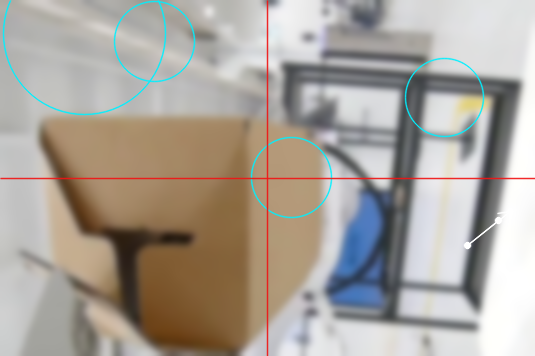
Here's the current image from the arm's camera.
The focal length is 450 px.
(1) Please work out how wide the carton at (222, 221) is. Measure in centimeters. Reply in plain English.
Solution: A gripper closing on the carton at (222, 221) needs an opening of about 11.4 centimeters.
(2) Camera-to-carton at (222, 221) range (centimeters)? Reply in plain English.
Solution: From where the picture was taken, the carton at (222, 221) is about 15.9 centimeters away.
